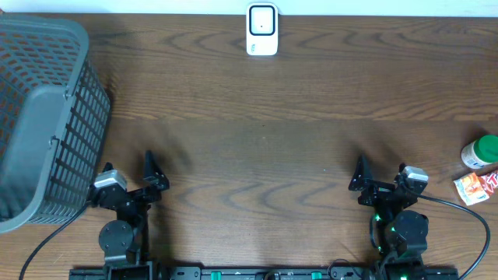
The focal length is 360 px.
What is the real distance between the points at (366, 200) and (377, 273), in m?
0.143
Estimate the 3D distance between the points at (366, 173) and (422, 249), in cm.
18.1
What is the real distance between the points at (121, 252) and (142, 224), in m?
0.101
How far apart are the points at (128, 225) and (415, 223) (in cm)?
48.6
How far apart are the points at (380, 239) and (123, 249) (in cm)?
47.0
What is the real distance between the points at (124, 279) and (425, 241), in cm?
52.0
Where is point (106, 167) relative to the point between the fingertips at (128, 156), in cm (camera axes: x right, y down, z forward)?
-4.4, 2.2, -0.7
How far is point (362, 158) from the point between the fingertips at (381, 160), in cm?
5.3
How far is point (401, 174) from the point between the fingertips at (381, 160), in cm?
5.4
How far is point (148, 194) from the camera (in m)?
0.676
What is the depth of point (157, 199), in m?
0.721
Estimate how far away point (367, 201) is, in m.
0.737
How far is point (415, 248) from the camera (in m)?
0.589
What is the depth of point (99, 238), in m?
0.583
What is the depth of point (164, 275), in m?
0.722
